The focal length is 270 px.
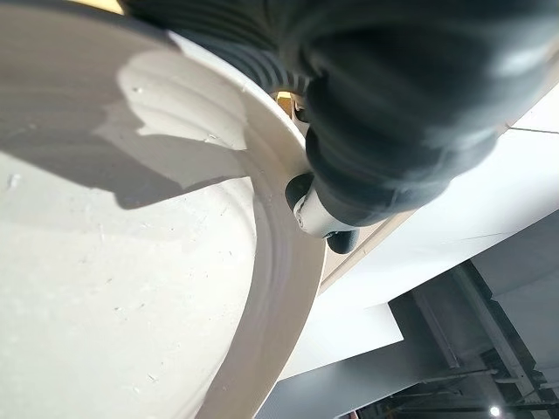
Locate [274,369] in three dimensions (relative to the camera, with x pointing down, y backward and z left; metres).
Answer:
(0.104, -0.196, 0.007)

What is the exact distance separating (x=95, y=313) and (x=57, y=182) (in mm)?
66

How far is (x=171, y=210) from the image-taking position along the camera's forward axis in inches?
5.44

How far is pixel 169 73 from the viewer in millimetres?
81

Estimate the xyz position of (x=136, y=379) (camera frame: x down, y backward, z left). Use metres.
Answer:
(0.086, -0.152, 0.082)

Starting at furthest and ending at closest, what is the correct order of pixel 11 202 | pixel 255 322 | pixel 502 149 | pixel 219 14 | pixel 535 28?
pixel 502 149 > pixel 255 322 > pixel 11 202 > pixel 219 14 > pixel 535 28

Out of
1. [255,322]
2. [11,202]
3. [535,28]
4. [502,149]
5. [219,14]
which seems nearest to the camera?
[535,28]

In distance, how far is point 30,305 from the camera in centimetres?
11.5

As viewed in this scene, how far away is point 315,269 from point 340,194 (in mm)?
107

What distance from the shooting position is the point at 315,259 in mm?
175

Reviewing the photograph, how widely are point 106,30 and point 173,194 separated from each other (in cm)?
7.8

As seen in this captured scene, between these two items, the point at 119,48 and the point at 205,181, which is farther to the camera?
the point at 205,181

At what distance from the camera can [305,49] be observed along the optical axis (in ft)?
0.18

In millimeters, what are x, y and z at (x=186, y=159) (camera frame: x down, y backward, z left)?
(-30, -124, 44)

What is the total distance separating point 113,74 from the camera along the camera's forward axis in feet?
0.27

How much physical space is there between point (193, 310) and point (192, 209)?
66mm

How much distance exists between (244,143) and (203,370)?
14.7 cm

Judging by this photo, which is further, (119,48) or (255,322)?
(255,322)

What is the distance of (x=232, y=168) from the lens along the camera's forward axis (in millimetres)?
133

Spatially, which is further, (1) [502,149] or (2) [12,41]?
(1) [502,149]

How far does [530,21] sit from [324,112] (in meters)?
0.04

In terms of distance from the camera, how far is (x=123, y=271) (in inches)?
5.40

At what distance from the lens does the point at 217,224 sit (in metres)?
0.15
